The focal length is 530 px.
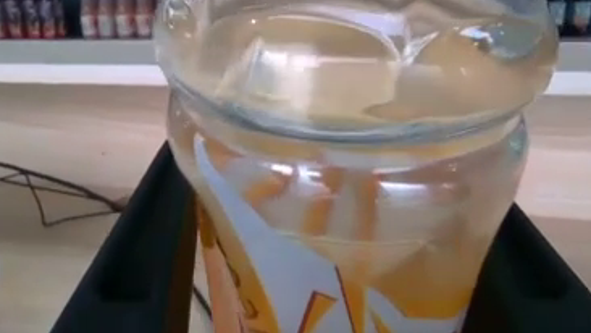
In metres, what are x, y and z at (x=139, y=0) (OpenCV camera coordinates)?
(-0.500, -0.529, 1.661)

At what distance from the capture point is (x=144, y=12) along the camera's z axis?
1.68m

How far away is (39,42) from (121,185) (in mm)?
189

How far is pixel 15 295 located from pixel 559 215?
0.51 metres

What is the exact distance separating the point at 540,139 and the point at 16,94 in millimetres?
565

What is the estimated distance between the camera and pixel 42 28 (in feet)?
5.49

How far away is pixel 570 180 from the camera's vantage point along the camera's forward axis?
0.51 m

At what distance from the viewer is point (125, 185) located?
2.052ft

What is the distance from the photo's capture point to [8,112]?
61.0cm

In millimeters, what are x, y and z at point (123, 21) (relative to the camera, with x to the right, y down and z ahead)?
(-554, -465, 1669)

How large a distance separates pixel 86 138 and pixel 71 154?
1.23 inches

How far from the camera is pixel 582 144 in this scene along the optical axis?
0.49m

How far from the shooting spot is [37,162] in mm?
631

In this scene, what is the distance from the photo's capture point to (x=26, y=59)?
1.660 feet

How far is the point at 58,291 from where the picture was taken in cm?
44.7

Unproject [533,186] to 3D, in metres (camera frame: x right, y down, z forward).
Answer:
(0.231, 0.020, 0.522)
